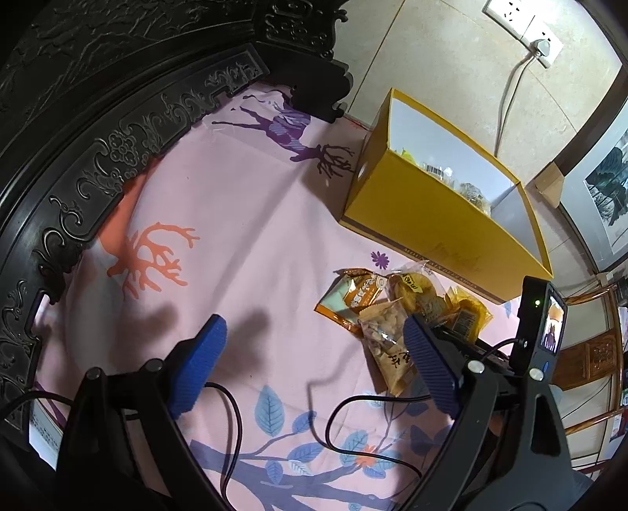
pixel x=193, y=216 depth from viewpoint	23.8 centimetres
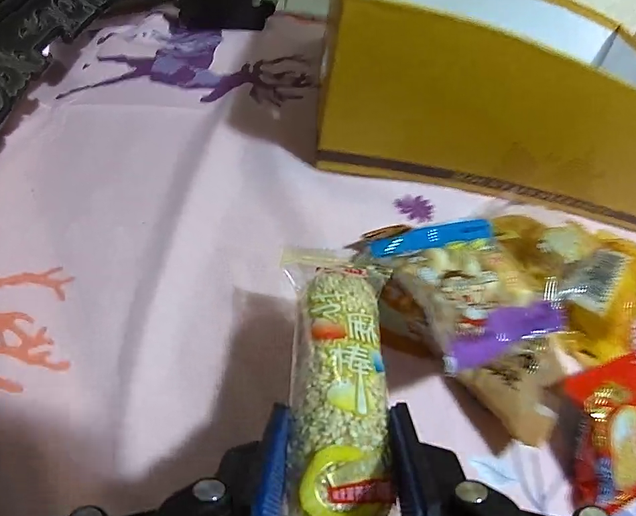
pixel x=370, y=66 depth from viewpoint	19.8 centimetres
